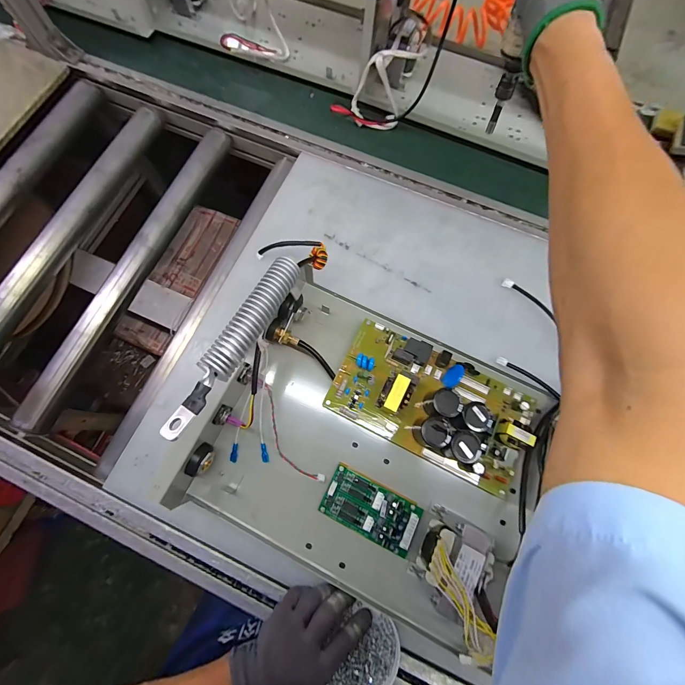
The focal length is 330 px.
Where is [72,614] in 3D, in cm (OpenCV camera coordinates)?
(-78.7, 78.7, 96.0)

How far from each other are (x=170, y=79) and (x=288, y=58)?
233mm

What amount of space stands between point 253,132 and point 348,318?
1.342 feet

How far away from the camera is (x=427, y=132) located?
0.569 metres

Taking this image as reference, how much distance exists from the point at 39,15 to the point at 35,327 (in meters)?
0.586

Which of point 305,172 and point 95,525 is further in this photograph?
point 305,172

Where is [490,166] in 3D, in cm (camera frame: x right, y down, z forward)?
(25.4, -30.5, 55.8)

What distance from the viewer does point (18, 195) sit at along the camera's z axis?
575mm

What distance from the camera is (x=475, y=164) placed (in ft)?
1.861

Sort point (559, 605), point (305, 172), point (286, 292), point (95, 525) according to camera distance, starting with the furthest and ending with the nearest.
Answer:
point (305, 172)
point (95, 525)
point (286, 292)
point (559, 605)

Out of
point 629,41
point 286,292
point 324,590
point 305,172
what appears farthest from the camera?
point 629,41

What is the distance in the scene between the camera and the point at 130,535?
1.377ft

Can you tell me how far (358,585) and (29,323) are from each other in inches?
32.82

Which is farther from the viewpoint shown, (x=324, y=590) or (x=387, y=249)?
(x=387, y=249)

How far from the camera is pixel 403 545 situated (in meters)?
0.396

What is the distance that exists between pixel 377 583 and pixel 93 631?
43.29 inches

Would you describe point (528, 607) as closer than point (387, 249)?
Yes

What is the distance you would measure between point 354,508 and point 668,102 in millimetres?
895

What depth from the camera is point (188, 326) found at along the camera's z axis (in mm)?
499

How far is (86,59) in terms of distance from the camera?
1.939 feet

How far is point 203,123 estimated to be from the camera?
0.600m

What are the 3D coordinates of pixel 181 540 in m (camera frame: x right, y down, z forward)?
(-0.205, 0.250, 0.419)

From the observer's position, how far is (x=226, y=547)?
1.351ft
